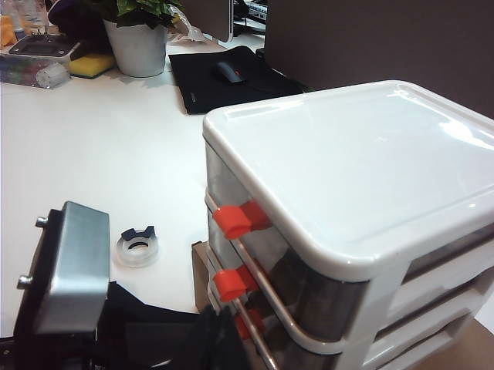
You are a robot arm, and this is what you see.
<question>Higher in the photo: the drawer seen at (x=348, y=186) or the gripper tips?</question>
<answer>The drawer seen at (x=348, y=186) is higher in the photo.</answer>
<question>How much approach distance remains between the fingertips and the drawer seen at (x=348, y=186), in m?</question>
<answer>About 0.068 metres along the axis.</answer>
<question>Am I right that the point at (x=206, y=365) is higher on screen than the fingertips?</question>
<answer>No.</answer>
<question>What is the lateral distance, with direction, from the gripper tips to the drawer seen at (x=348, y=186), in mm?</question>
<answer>I'd say 50 millimetres right.</answer>
